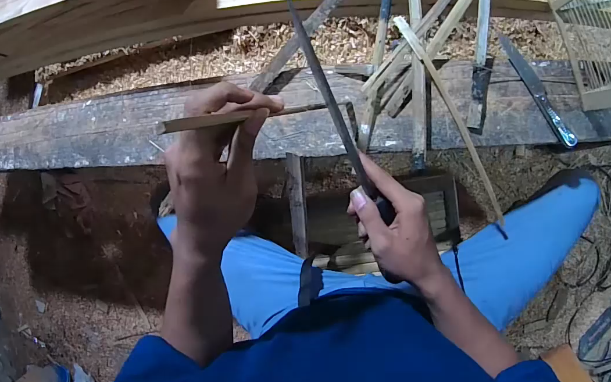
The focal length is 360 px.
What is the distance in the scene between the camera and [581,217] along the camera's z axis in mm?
470

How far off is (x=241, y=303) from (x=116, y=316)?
0.903m

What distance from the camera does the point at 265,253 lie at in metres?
0.598

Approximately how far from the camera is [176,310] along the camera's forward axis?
12.78 inches

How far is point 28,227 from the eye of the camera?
4.160 feet

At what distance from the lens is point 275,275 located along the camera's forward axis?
0.573 metres

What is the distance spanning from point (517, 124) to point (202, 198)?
42.8 cm

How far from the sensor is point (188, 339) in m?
0.330

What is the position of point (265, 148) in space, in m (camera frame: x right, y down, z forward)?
(-0.056, -0.059, 0.494)

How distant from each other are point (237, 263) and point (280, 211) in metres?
0.183

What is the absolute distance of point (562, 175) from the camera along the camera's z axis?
53.0cm

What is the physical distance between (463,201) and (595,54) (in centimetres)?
65.3

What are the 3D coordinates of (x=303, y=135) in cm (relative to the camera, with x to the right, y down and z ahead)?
(-0.2, -7.6, 48.6)

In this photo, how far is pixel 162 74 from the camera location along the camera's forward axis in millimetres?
897

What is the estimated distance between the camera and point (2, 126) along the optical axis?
0.603 meters

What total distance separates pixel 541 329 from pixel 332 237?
0.816 m

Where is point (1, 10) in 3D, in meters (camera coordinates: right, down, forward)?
(-0.600, -0.324, 0.434)

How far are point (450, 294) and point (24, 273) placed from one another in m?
1.851
